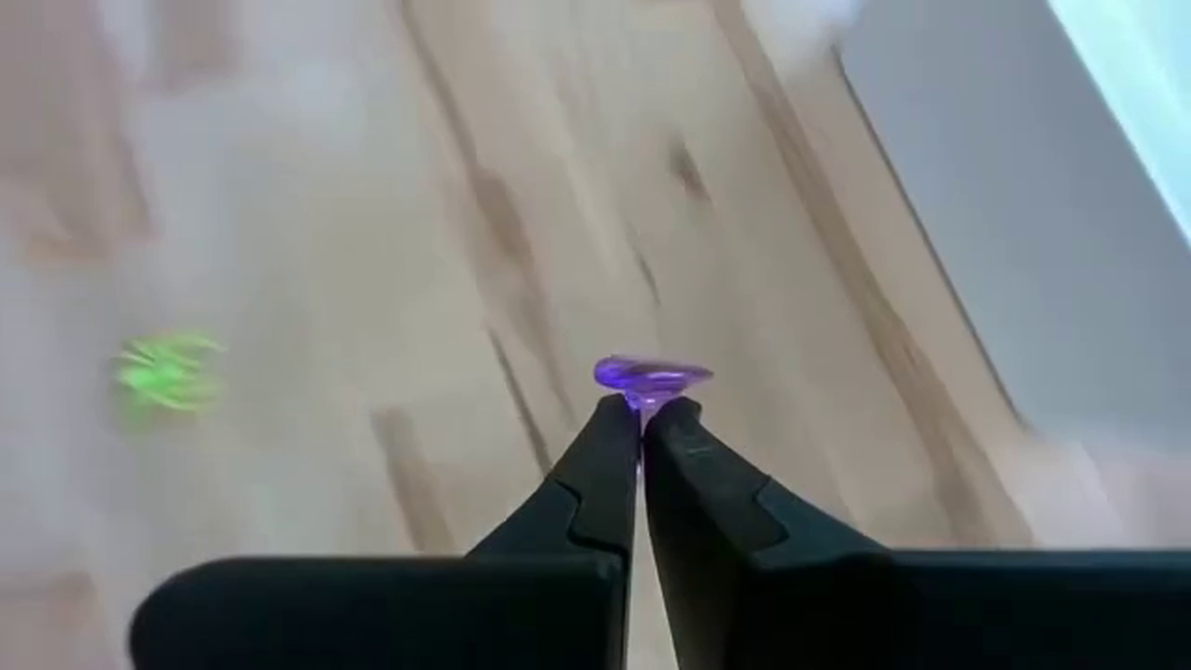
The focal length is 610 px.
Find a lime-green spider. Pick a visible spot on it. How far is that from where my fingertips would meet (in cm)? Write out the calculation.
Where the fingertips would meet: at (650, 435), depth ≈ 10.9 cm
Lime-green spider: at (162, 378), depth ≈ 18.3 cm
Ahead = object depth - fingertip depth = 18.3 - 10.9 = 7.4 cm
Right of the fingertips ≈ -14.2 cm
Down from the fingertips ≈ -0.4 cm
Straight-line distance = sqrt(ahead^2 + right^2 + down^2) = sqrt(7.4^2 + (-14.2)^2 + (-0.4)^2) = 16.0 cm
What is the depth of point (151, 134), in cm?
19.8
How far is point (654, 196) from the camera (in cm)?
21.0
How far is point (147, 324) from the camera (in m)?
0.19
